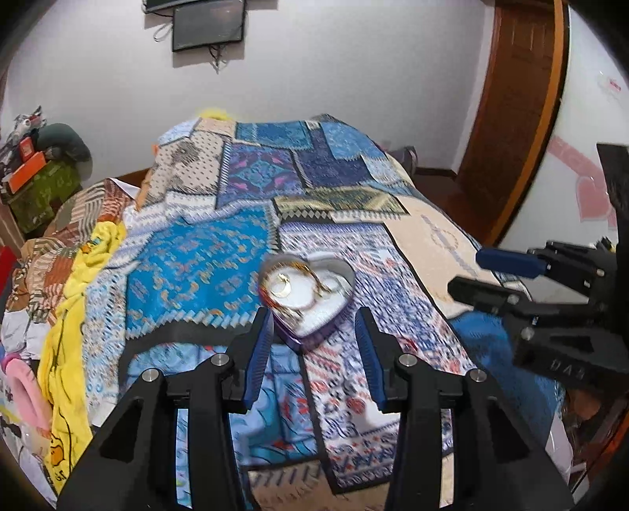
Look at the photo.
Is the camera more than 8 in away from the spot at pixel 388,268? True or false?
True.
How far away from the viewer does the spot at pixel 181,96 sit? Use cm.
That's 102.1 cm.
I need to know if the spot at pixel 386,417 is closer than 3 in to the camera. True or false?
False.
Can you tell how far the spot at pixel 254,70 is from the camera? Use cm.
106.5 cm from the camera.
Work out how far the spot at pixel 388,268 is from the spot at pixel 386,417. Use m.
~0.192 m
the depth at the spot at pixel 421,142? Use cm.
Somewhere near 172.9 cm.
